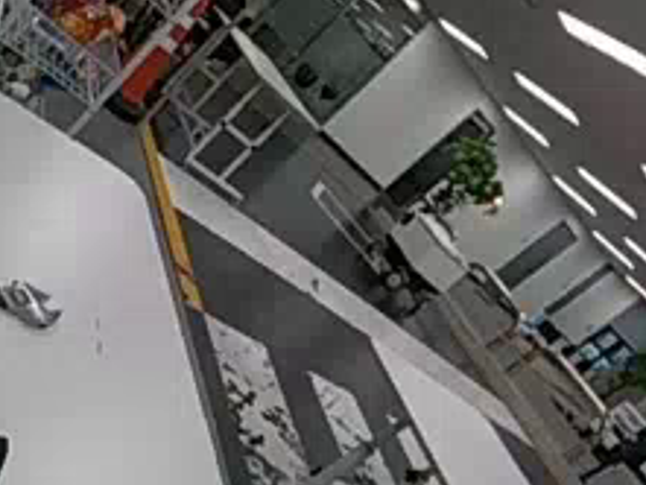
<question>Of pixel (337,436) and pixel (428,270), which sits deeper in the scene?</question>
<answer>Pixel (428,270), I'd say.</answer>
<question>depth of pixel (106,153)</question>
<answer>Somewhere near 3.00 m.</answer>
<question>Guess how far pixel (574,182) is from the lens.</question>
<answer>The camera is 8.65 m from pixel (574,182).</answer>
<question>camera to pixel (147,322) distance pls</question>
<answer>I'd estimate 0.73 m.</answer>
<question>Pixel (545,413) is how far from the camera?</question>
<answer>Around 6.96 m.</answer>
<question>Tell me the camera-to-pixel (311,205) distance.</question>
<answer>Somewhere near 5.98 m.</answer>
